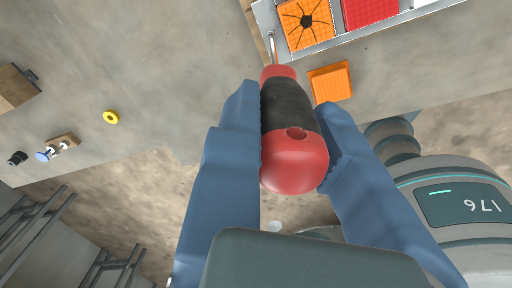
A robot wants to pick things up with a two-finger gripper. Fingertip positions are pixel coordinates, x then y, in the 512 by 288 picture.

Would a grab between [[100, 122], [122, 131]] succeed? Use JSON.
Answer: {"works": false, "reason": "misses"}

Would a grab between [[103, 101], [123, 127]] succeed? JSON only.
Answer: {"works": true}

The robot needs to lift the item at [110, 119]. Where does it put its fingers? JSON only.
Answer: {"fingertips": [[101, 106], [123, 123]]}

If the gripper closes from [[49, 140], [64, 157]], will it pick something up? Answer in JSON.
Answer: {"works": true}

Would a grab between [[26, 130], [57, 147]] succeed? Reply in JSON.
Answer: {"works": false, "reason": "finger_hits_object"}

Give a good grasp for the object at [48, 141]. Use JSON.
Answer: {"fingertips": [[44, 140], [63, 157]]}

